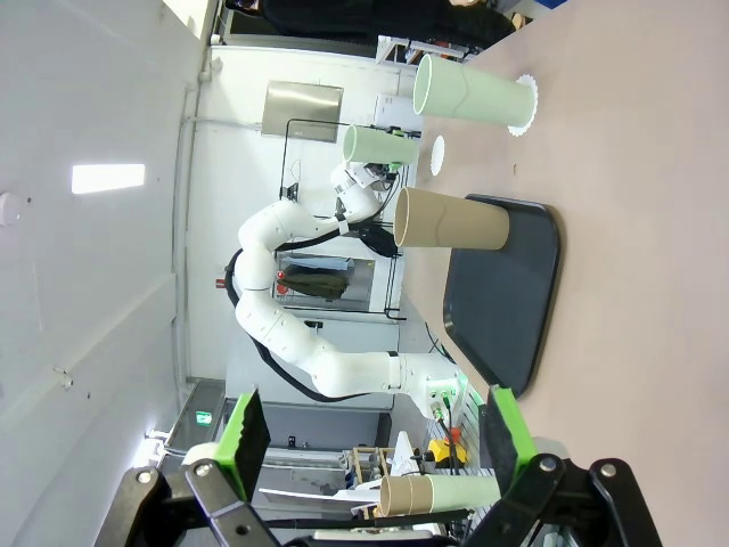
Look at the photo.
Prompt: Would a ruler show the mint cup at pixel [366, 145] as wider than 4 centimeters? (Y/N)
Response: Y.

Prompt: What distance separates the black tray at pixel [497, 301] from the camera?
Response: About 60.1 centimeters.

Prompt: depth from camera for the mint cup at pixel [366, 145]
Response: About 90.4 centimeters.

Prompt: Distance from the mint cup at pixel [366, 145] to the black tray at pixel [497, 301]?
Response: About 49.9 centimeters.

